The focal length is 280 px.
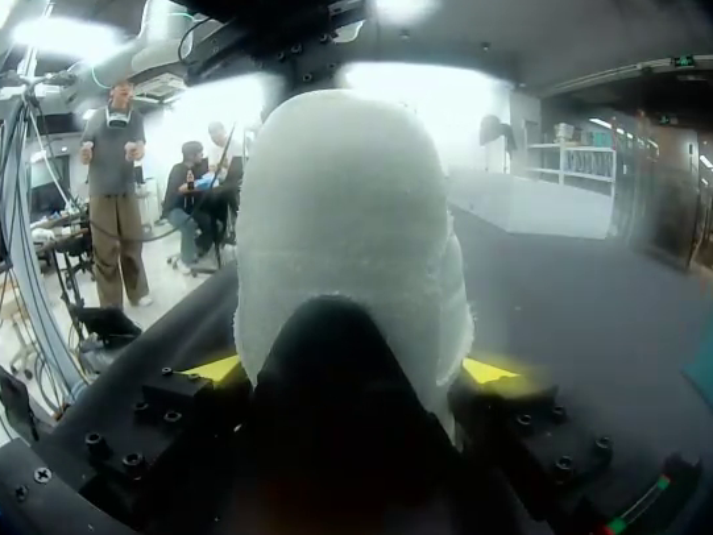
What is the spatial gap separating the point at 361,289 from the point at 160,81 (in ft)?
16.274

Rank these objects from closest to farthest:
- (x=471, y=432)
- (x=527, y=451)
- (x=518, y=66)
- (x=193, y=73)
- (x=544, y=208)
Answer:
(x=527, y=451) < (x=471, y=432) < (x=193, y=73) < (x=544, y=208) < (x=518, y=66)

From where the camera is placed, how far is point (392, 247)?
2.96 inches

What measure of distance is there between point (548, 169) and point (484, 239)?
182.56 inches

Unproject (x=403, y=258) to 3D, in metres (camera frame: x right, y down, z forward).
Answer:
(0.013, -0.002, 0.076)

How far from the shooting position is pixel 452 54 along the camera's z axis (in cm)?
351.2

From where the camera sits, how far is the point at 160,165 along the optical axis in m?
3.968

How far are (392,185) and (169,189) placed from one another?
8.558 feet

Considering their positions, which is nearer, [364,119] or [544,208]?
[364,119]

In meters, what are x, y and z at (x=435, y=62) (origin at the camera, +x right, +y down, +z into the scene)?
(1.337, -3.425, 3.605)

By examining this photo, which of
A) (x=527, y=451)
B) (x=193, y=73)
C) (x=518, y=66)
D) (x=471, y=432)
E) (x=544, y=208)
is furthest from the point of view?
(x=518, y=66)

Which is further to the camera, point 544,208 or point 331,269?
point 544,208

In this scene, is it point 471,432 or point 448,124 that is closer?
point 471,432

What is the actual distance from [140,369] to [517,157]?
5.381m

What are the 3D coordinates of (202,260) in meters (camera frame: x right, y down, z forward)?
(-1.404, -0.061, 2.266)

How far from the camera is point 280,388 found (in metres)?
0.064

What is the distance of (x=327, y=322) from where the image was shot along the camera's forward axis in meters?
0.073

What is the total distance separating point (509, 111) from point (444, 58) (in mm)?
1467

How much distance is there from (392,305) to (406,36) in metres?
5.122

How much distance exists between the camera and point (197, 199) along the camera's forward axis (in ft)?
6.625

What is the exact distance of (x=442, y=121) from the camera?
13.149 ft

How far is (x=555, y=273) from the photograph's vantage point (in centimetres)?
26.0

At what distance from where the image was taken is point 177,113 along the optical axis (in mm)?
3728
